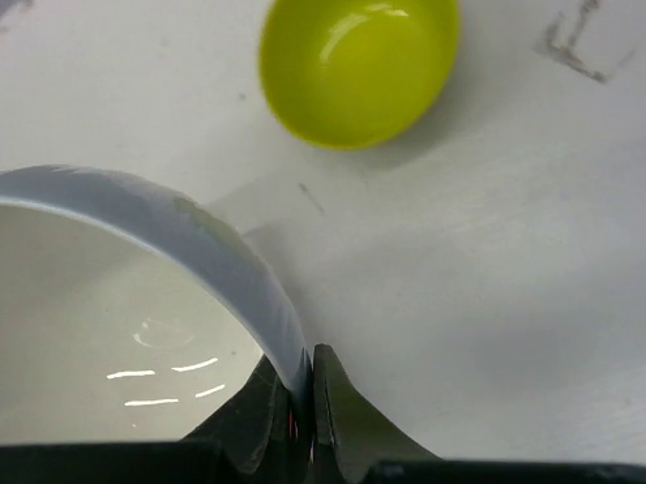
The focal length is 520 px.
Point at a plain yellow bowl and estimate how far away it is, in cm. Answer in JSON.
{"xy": [358, 50], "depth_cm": 31.2}
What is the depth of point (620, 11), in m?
0.27
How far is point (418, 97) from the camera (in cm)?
29.3
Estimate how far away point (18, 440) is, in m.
0.16
